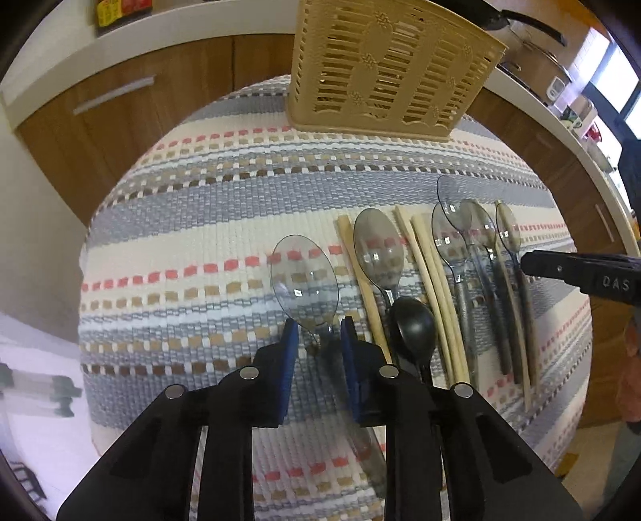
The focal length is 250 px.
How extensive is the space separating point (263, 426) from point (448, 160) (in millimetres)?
268

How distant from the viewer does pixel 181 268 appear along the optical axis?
132 mm

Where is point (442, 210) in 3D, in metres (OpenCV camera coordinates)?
(0.101, -0.046, 0.184)

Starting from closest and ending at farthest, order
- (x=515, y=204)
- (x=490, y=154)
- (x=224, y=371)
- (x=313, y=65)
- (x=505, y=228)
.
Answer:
(x=224, y=371)
(x=313, y=65)
(x=505, y=228)
(x=515, y=204)
(x=490, y=154)

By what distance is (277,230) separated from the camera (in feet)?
0.500

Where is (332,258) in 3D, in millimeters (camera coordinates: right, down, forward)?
(7, -4, 150)

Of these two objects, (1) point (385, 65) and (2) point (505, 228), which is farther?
(2) point (505, 228)

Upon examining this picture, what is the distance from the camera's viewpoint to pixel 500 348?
143 millimetres

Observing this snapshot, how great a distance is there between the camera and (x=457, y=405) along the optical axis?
58 mm

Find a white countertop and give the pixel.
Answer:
[192, 24]

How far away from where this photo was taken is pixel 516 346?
0.474 feet

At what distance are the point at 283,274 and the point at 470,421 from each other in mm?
119

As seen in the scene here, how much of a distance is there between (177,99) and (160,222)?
23.3 centimetres

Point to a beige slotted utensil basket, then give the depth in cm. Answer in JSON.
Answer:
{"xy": [384, 67], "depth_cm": 14.0}

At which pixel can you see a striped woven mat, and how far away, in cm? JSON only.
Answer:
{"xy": [200, 209], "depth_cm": 15.0}

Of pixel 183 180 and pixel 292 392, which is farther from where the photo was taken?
pixel 183 180

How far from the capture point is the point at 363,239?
145 millimetres

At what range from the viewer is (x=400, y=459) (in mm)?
44

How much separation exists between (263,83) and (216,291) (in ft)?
0.816

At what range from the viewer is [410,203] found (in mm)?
181
